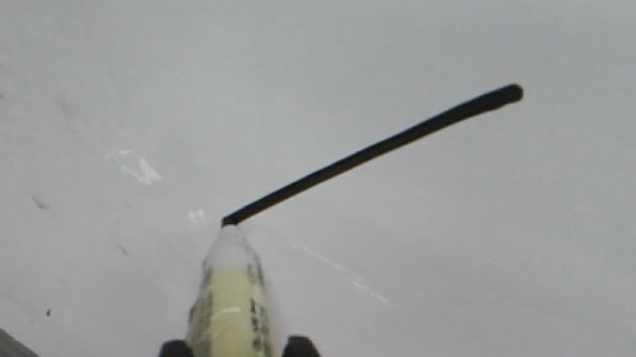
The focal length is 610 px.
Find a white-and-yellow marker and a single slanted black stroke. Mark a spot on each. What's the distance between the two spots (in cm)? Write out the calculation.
White-and-yellow marker: pixel (232, 300), depth ≈ 12.8 cm
Single slanted black stroke: pixel (373, 153), depth ≈ 16.7 cm
Gap across the image ≈ 5.2 cm
Depth gap = 16.7 - 12.8 = 3.9 cm
Straight-line distance = sqrt(gap across the image^2 + depth gap^2) = sqrt(5.2^2 + 3.9^2) = 6.5 cm
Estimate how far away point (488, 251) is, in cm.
15.5
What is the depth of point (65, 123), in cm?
20.9
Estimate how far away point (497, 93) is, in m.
0.155
